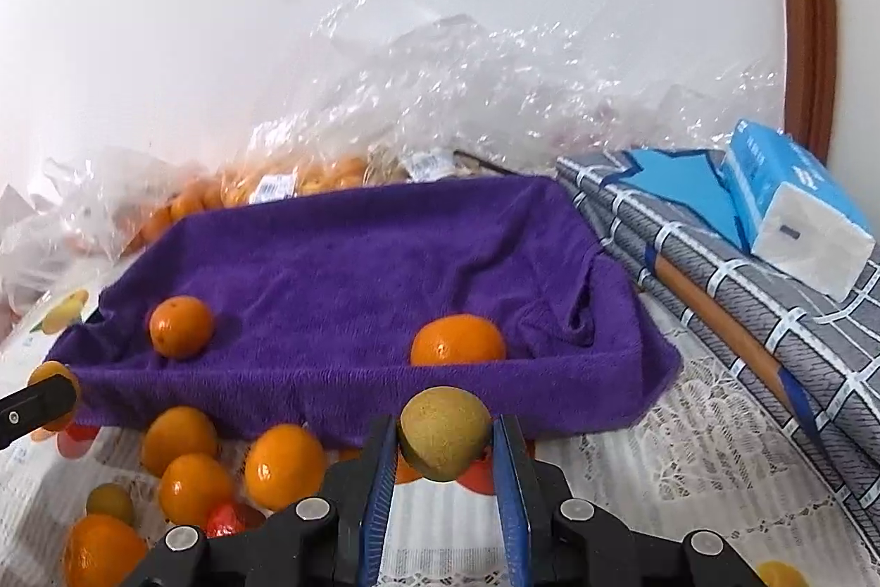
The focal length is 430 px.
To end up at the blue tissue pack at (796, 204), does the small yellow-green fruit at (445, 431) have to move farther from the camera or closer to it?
farther
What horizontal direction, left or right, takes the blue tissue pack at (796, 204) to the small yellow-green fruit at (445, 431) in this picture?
left
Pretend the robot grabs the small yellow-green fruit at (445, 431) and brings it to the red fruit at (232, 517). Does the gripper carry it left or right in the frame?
left
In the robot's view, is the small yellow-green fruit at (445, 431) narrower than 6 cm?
yes
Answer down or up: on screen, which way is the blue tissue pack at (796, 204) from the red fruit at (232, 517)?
up
